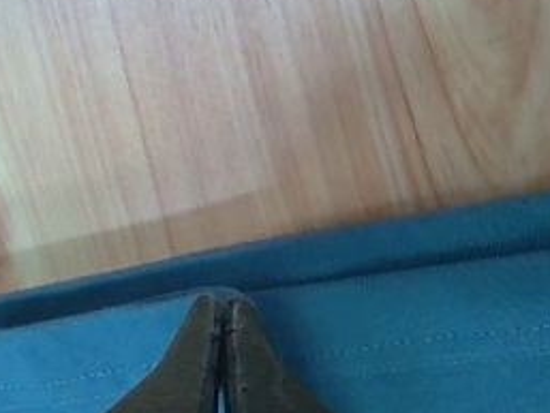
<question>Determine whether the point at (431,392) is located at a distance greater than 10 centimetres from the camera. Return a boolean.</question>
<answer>true</answer>
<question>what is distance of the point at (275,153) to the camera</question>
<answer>0.159 metres</answer>
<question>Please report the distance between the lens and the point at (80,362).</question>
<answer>0.181 metres</answer>
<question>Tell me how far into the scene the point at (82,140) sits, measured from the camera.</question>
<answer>0.166 metres</answer>
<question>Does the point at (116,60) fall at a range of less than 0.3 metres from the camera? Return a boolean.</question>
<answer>true</answer>
